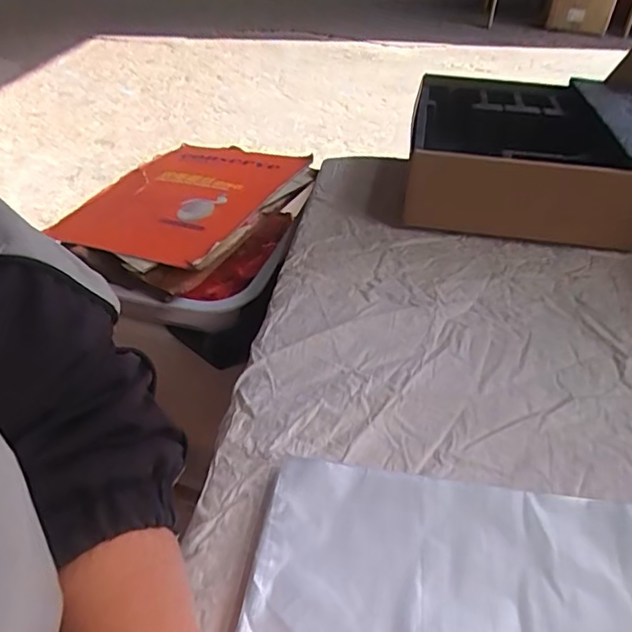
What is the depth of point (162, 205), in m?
0.745
